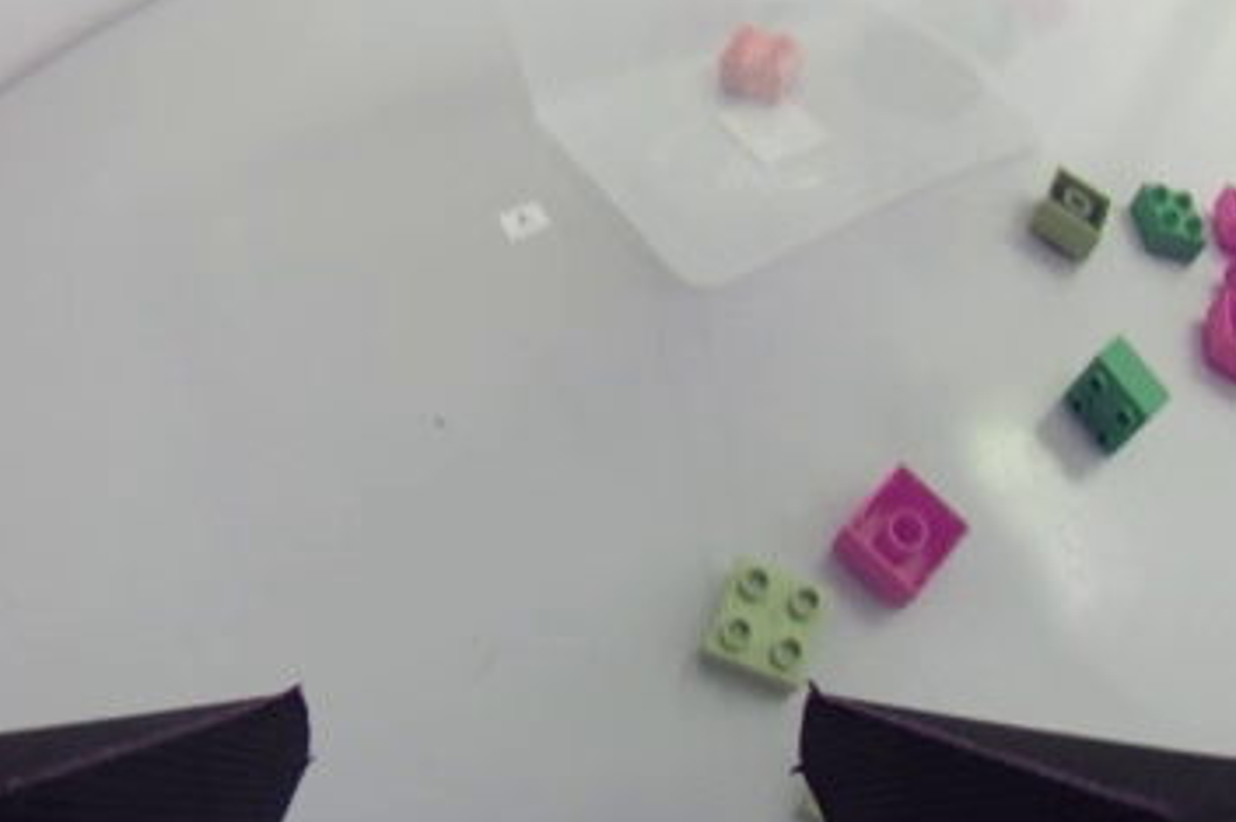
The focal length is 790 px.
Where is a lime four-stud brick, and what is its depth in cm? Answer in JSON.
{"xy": [768, 620], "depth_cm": 22.5}
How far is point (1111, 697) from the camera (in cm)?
22.0
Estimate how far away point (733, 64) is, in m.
0.32
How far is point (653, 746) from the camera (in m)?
0.23
